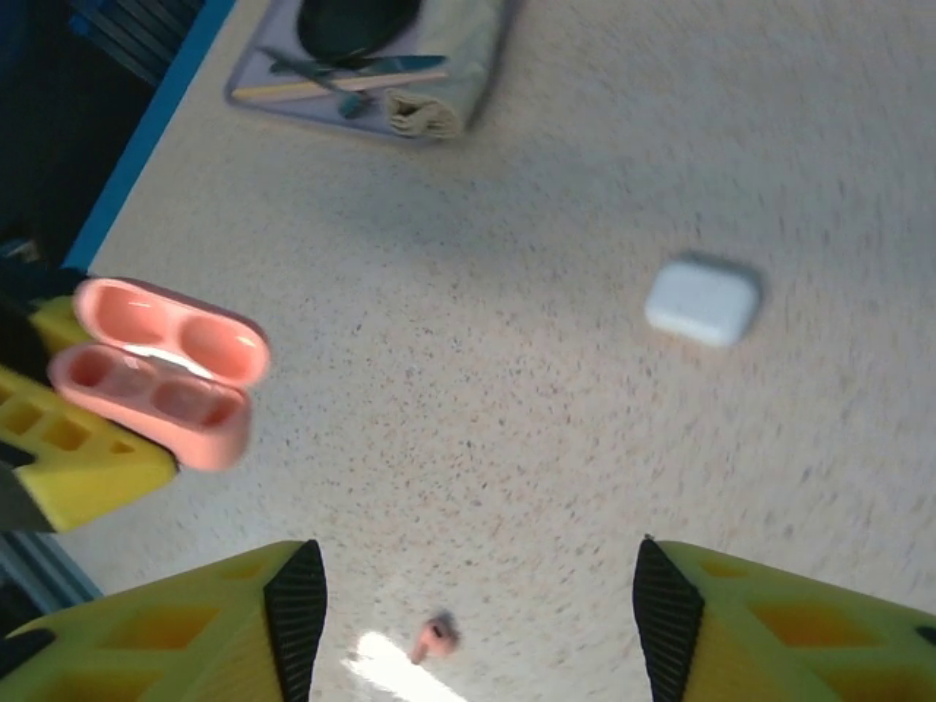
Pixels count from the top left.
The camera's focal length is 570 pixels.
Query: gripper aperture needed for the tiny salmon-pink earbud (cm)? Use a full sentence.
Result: A gripper closing on the tiny salmon-pink earbud needs an opening of about 2.9 centimetres.
